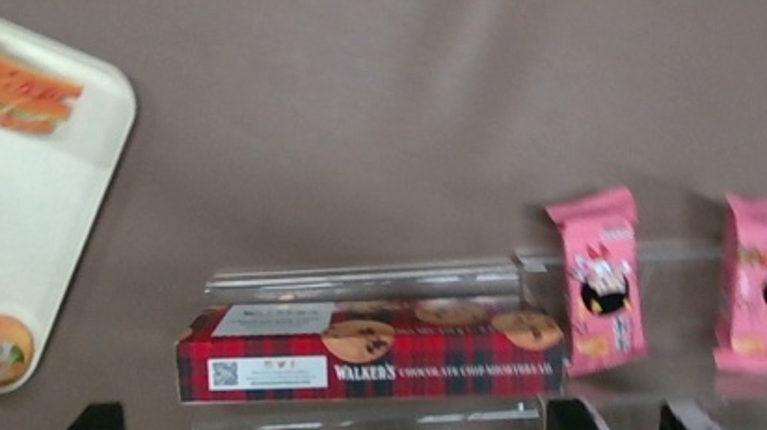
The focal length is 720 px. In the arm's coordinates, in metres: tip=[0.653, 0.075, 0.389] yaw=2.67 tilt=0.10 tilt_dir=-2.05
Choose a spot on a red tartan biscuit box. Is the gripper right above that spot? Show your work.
Red tartan biscuit box: pixel (390, 347)
Going straight down, the gripper lands at: (379, 217)
Error right in the picture ≈ 0.007 m
Error up in the picture ≈ -0.068 m
Picture right, in the arm's axes = (cos(yaw), sin(yaw)) = (cos(2.67), sin(2.67)) = (-0.891, 0.454)
Picture up, in the arm's axes = (-sin(yaw), cos(yaw)) = (-0.454, -0.891)
Move = error right * picture right + error up * picture up = 0.007 * (-0.891, 0.454) + (-0.068) * (-0.454, -0.891) = (0.025, 0.064) m
Goal = tip + move = (0.653, 0.075) + (0.025, 0.064) = (0.678, 0.139) m
Distance to move = sqrt(0.025^2 + 0.064^2) = 0.069 m
Lined up (within 0.02 m)? 0.069 >= 0.02, so no
